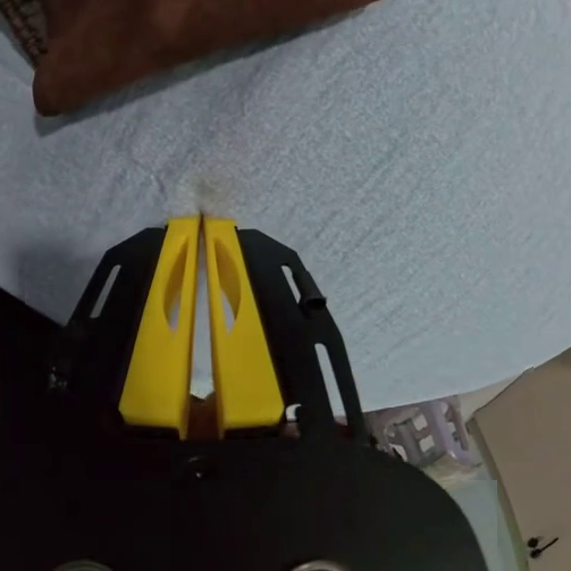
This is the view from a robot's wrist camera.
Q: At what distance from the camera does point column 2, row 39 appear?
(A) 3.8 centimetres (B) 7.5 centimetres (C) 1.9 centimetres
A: (B)
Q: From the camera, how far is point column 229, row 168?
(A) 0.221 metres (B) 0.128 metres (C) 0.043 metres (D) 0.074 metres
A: (B)
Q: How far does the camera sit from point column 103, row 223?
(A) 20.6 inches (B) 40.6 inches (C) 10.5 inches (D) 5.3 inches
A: (D)
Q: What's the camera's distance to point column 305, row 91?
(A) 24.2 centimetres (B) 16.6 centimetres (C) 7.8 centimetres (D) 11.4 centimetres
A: (D)
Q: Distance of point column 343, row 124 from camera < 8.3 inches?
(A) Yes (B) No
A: (A)
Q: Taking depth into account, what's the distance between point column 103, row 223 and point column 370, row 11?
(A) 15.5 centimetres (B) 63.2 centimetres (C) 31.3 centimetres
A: (A)
